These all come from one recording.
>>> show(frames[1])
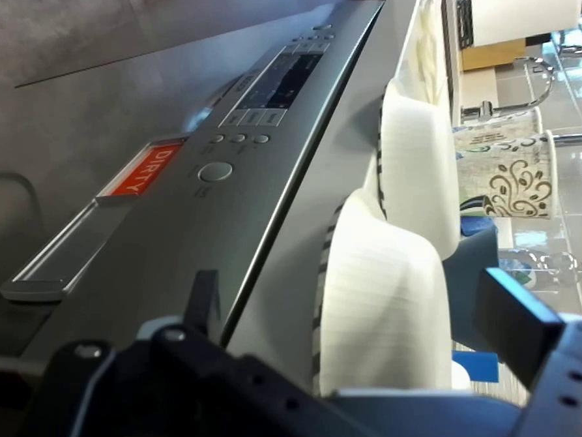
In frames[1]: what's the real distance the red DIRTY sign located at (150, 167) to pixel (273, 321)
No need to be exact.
About 7 in.
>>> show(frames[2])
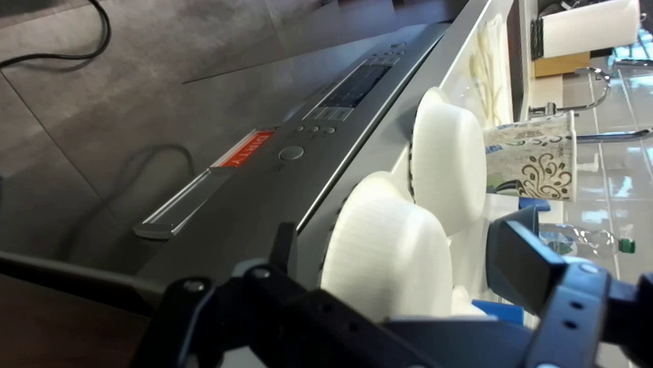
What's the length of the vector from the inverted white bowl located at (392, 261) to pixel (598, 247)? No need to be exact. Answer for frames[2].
About 32 in.
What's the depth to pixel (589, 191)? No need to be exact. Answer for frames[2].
About 41 in.
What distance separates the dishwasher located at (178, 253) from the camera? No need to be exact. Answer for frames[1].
About 10 in.
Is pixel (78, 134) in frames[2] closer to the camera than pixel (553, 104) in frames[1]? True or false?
True.
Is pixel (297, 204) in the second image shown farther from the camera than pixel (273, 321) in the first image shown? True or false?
True.
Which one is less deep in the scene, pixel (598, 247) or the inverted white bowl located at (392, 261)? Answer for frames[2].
The inverted white bowl located at (392, 261).
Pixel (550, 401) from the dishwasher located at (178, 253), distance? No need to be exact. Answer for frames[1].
About 7 in.
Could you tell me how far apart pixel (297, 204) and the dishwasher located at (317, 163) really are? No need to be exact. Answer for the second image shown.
About 2 in.
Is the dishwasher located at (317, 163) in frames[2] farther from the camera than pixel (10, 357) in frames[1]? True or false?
True.
